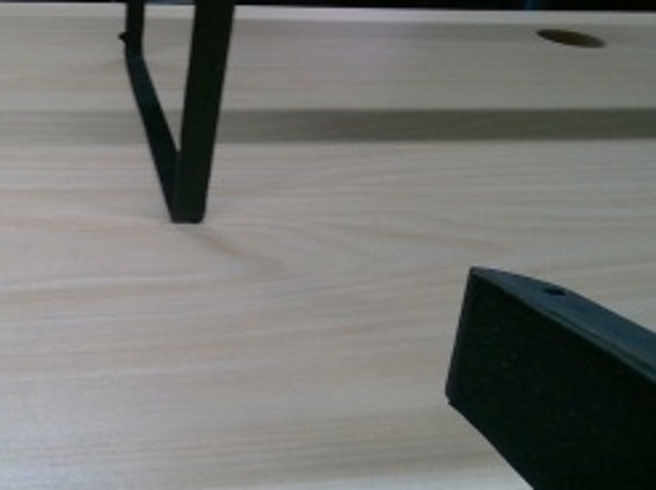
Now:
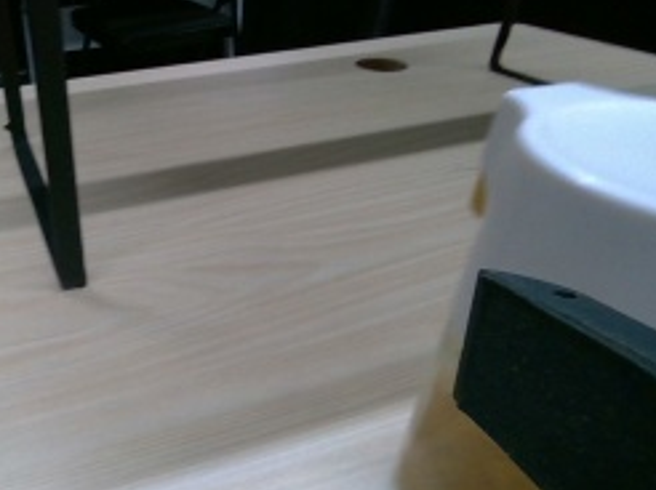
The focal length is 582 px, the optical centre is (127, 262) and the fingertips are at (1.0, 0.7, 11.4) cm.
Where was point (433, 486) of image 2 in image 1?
out of view
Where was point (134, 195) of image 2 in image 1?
[267, 132]
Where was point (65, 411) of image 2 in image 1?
[164, 370]
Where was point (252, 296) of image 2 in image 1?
[415, 272]
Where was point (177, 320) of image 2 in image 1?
[317, 284]
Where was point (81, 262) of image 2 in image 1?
[204, 195]
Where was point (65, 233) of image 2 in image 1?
[190, 159]
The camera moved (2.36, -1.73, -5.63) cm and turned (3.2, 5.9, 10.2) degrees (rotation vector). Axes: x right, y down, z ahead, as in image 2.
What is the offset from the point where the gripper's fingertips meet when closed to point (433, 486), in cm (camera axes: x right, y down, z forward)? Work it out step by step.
In image 1: out of view, so can't triangulate
Depth by eye ≈ 14.7 cm
Right of the camera = (x - centre x) × depth / focal length = (433 - 127) × 14.7 / 582 = 7.7 cm
Down from the camera = (y - centre y) × depth / focal length = (486 - 262) × 14.7 / 582 = 5.7 cm
Offset = (right, down, depth) - fingertips = (7.7, 5.7, 14.7) - (1.0, 0.7, 11.4) = (6.7, 5.0, 3.3) cm
Is that point where the fingertips would close? no
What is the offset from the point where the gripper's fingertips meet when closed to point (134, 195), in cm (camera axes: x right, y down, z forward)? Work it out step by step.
In image 1: (267, 132)
Lens distortion: small
Without the rotation = (267, 132) rotated by (-3.2, -5.9, -10.2) degrees = (182, 151)
Disparity in x = 182 - 134 = 48 px
Pixels from centre = 182 - 127 = 55 px
Depth = (focal length × move right - pixels from centre × move ahead) / disparity = (582 × 2.36 - 55 × (-5.63)) / 48 = (1373.52 - (-309.65)) / 48 = 1683.17 / 48 = 35.1 cm
Right of the camera = (x - centre x) × depth / focal length = (134 - 127) × 35.1 / 582 = 0.4 cm
Down from the camera = (y - centre y) × depth / focal length = (195 - 262) × 35.1 / 582 = -4.0 cm
Offset = (right, down, depth) - fingertips = (0.4, -4.0, 35.1) - (1.0, 0.7, 11.4) = (-0.6, -4.7, 23.7) cm
Is that point where the fingertips would close? no
